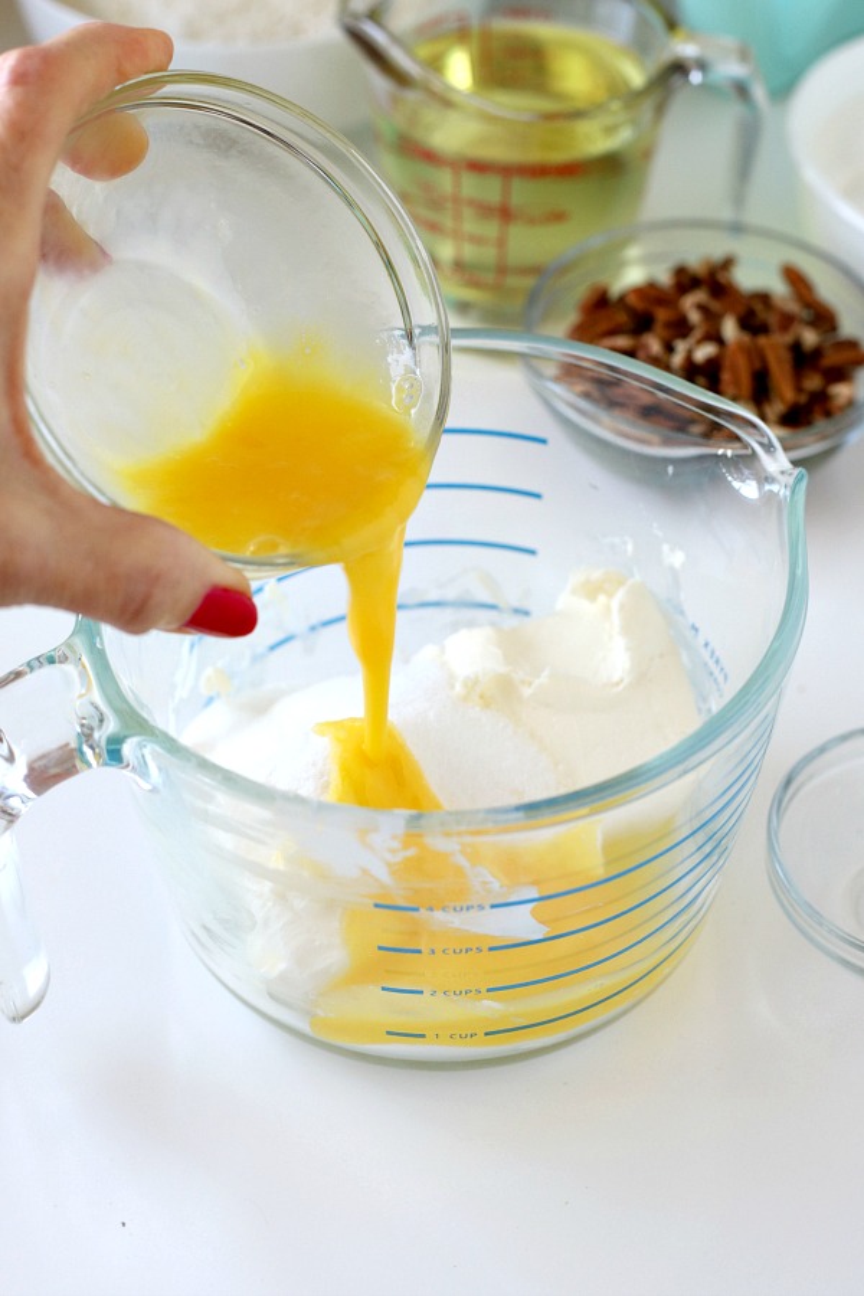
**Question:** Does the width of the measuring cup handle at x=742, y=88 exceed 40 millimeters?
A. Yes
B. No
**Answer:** B.

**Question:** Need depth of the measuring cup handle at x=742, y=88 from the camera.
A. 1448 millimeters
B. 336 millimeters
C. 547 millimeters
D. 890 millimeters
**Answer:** D.

